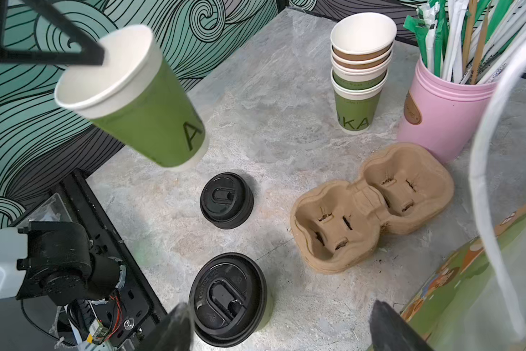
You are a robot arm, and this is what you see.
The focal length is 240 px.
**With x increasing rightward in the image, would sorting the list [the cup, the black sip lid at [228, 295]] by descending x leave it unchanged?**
No

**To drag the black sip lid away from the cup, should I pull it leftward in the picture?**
No

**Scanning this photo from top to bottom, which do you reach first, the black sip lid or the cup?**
The cup

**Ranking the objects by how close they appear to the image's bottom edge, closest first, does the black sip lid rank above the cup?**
Yes

